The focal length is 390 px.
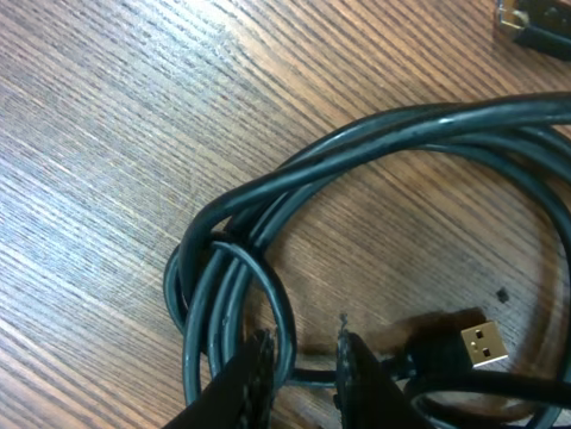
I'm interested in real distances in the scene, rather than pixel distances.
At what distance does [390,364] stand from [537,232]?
2.61 inches

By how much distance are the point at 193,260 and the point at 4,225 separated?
71 millimetres

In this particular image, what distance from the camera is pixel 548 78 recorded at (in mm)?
111

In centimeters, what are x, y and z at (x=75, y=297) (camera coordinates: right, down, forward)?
(-7.4, 2.9, 14.1)

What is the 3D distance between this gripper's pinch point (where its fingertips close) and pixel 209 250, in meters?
0.046

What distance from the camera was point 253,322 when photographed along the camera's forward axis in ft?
0.445

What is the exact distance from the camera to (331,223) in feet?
0.415

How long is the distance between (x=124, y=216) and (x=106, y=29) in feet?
0.192

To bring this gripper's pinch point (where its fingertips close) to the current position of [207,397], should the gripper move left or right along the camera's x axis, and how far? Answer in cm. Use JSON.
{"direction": "left", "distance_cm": 1.8}

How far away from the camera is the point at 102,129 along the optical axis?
12.8 centimetres

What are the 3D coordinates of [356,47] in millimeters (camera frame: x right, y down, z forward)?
(22, -50, 115)

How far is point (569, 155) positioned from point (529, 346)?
0.067 metres

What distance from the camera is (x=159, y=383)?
0.145 m

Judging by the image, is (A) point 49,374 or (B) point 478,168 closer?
(B) point 478,168

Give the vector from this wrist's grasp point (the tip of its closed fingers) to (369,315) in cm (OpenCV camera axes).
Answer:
(2.4, 0.1, 3.7)

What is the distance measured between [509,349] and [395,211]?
65 millimetres

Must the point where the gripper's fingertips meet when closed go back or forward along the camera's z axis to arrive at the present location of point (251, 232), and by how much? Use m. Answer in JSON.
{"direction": "forward", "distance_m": 0.026}

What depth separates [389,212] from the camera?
124 millimetres

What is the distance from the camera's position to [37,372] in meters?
0.149

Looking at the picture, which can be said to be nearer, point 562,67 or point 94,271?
point 562,67

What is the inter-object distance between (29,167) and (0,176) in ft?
0.035

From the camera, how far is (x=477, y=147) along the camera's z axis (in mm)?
111

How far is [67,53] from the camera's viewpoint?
0.406 feet

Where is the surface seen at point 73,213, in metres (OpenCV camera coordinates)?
(-0.071, 0.000, 0.134)
